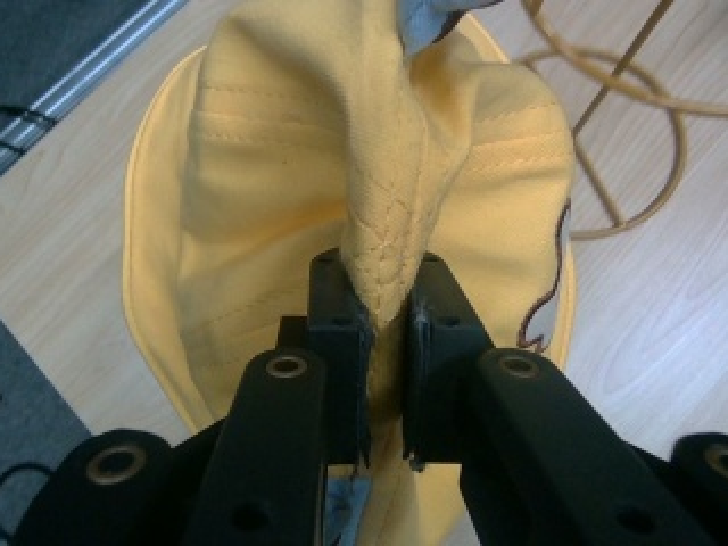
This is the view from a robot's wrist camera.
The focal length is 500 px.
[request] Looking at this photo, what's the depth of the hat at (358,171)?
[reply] Around 8.6 centimeters.
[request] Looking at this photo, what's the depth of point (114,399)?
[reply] Around 36.4 centimeters.
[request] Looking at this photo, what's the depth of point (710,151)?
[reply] Around 38.2 centimeters.
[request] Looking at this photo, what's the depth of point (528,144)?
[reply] Around 12.9 centimeters.
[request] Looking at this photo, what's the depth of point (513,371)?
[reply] Around 7.4 centimeters.
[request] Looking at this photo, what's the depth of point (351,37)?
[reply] Around 8.9 centimeters.
